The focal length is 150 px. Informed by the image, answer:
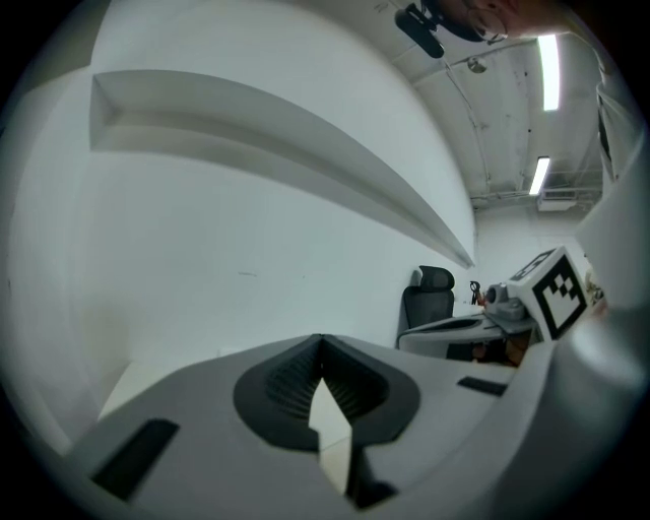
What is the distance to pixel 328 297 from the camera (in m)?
0.55

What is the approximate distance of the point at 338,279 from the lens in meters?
0.57

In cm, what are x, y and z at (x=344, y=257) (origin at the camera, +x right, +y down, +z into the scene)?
(7.7, -0.9, 58.8)

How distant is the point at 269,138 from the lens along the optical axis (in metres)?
0.40

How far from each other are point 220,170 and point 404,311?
114.7cm

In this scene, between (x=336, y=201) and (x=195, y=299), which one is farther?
(x=336, y=201)

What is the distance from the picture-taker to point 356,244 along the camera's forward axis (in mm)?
628

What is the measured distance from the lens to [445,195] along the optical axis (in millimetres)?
990

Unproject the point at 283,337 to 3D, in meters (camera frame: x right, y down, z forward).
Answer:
(-0.130, 0.248, 0.447)

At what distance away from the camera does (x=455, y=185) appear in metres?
1.33

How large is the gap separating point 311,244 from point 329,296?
200 millimetres

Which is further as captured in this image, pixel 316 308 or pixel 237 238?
pixel 316 308

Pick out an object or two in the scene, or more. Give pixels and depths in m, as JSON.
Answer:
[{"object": "long ledge", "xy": [304, 164], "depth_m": 0.477}]

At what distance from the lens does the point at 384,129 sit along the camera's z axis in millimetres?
494

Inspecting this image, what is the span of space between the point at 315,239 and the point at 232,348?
423mm

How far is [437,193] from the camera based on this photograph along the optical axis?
850 millimetres

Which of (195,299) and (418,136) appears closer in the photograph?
(195,299)

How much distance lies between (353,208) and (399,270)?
481 millimetres
